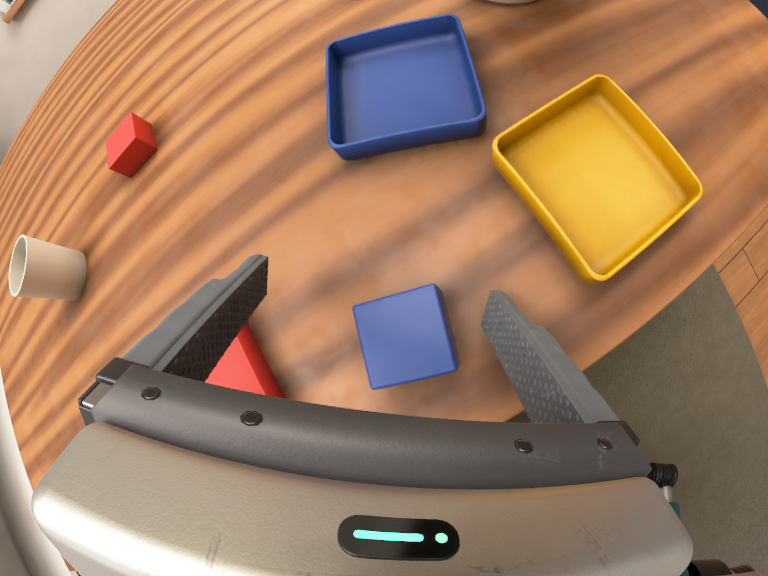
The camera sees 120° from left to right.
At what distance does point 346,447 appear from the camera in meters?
0.066

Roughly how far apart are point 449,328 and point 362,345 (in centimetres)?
5.1

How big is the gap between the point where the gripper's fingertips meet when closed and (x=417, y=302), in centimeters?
2.4

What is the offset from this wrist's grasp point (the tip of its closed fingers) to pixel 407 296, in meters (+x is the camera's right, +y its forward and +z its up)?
(0.016, -0.008, -0.002)

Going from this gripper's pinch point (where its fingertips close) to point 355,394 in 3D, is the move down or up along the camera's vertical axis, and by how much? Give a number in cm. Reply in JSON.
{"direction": "down", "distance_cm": 6.9}

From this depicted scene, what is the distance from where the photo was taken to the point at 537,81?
22.9 cm

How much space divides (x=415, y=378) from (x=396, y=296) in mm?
46

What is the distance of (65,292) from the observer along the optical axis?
31.6 centimetres

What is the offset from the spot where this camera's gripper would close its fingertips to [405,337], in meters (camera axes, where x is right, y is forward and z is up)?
(0.015, -0.010, -0.025)

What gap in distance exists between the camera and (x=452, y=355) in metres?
0.191

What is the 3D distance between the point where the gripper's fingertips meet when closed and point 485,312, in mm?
64

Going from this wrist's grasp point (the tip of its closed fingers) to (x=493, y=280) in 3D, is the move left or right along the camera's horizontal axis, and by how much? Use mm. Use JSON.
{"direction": "right", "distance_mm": 72}

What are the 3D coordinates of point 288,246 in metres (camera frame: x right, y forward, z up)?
(-0.071, 0.265, 0.031)

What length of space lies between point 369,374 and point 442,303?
0.188 feet

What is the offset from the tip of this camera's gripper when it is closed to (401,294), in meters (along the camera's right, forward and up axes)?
(0.013, -0.007, -0.001)

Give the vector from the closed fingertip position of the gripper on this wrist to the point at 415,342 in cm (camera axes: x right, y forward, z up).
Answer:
(2.0, -1.2, -2.7)

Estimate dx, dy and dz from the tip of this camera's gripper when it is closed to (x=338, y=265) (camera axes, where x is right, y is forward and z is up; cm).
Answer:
(-2.8, 4.4, 1.8)

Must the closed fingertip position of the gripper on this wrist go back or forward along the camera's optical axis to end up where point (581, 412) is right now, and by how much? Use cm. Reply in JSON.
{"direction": "back", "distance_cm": 10.5}

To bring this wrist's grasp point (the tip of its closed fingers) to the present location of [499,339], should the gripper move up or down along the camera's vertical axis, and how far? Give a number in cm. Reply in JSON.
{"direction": "down", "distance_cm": 2.5}

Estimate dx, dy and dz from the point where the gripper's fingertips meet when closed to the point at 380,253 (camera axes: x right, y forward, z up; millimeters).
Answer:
(1, 37, 25)
